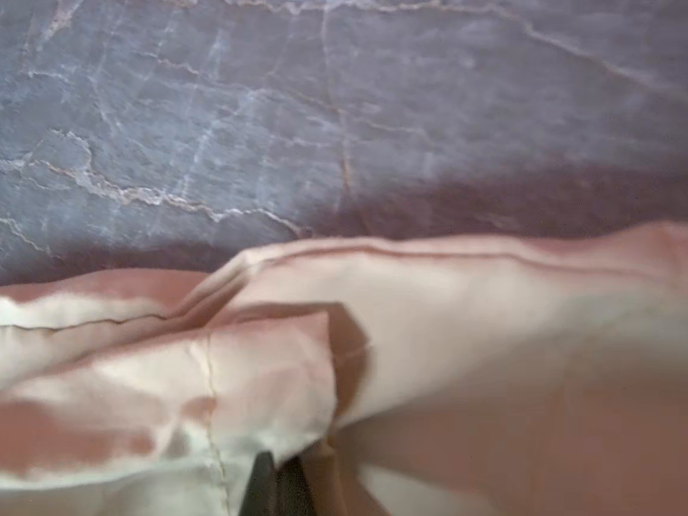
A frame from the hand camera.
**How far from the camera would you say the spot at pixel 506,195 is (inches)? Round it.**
4

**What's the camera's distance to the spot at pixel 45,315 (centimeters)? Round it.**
11

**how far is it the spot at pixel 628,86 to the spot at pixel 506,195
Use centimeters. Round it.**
3

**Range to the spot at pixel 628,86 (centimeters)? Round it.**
11

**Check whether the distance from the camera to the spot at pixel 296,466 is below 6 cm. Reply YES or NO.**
NO

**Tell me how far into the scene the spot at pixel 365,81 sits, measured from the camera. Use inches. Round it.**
5

